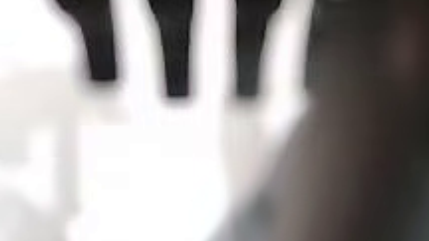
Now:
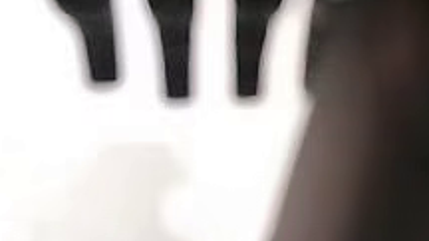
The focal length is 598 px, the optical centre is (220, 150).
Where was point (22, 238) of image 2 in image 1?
out of view
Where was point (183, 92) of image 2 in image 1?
on the gripper
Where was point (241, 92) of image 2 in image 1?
on the gripper
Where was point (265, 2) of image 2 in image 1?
on the gripper
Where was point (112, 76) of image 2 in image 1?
on the gripper
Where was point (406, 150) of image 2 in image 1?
on the gripper
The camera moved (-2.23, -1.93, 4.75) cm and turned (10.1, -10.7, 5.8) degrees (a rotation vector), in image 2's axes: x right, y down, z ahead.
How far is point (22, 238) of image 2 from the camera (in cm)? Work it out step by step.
Same point in image 1: out of view, so can't triangulate
Depth ≈ 46.5 cm
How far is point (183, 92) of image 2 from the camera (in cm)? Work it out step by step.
Same point in image 1: it moves with the camera, so can't triangulate
Depth ≈ 20.6 cm
